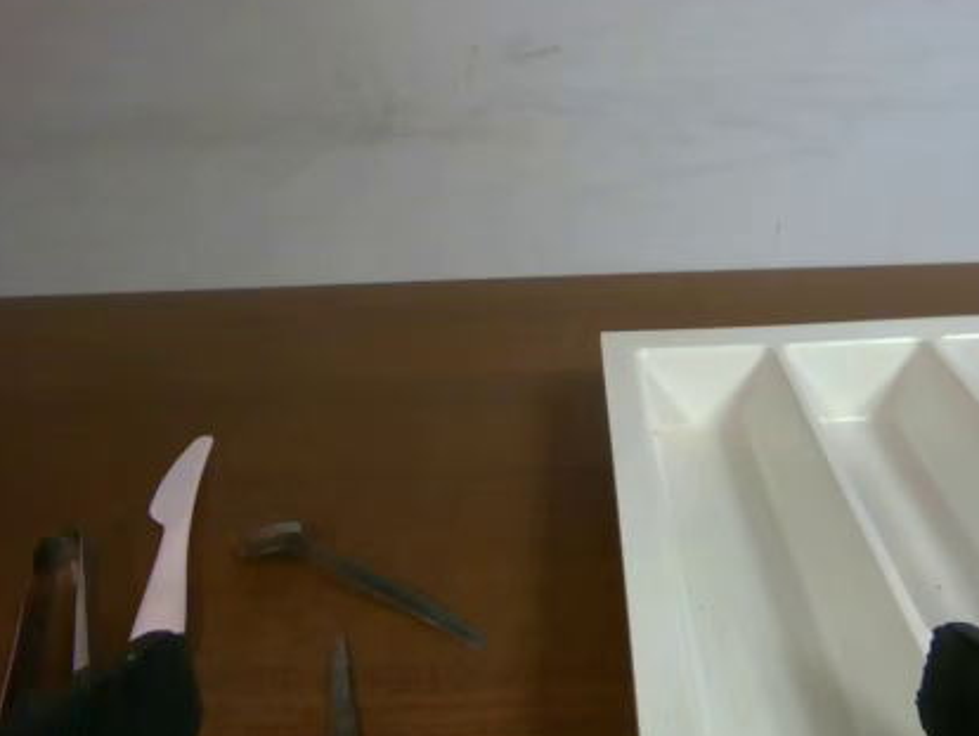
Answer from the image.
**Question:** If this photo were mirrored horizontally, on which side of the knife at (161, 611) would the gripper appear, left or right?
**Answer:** left

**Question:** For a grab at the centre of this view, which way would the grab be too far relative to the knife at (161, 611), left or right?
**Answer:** right

